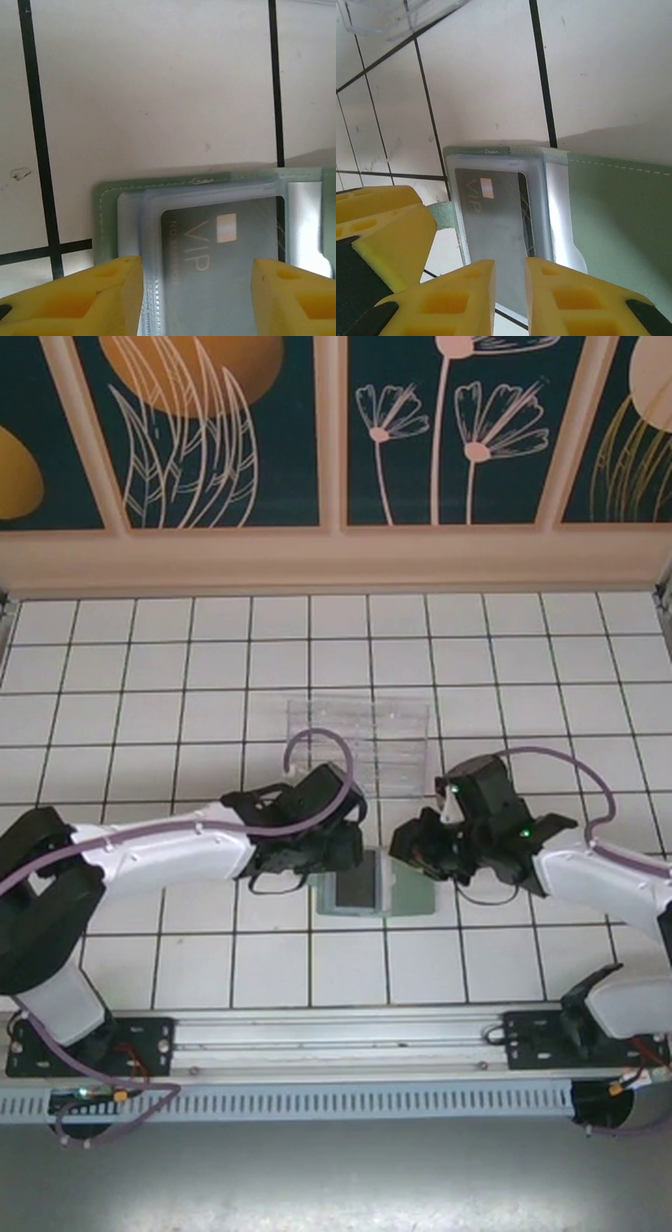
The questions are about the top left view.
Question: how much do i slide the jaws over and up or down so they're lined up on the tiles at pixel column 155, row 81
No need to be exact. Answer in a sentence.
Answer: Getting the TCP in line with the tiles at pixel column 155, row 81 takes 2 centimetres to the left and 4 centimetres up.

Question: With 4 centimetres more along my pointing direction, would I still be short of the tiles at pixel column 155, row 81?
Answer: yes

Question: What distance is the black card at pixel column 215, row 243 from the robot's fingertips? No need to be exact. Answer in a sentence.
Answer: The black card at pixel column 215, row 243 lies roughly 3 centimetres from the fingertips.

